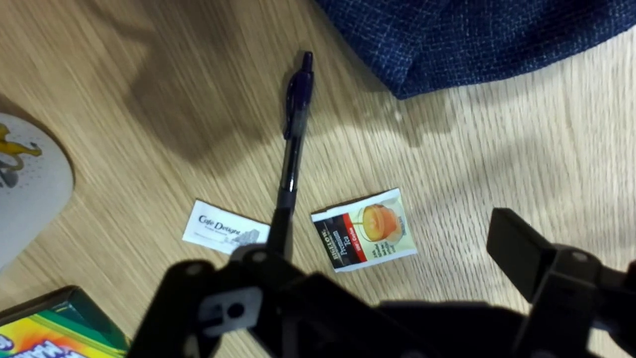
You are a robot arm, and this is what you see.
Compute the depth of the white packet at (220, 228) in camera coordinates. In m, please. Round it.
around 0.26 m

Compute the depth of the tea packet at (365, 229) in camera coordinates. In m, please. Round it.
around 0.26 m

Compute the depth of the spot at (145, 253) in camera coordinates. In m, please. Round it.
around 0.28 m

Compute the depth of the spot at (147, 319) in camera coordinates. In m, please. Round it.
around 0.09 m

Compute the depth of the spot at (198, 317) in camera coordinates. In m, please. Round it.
around 0.09 m

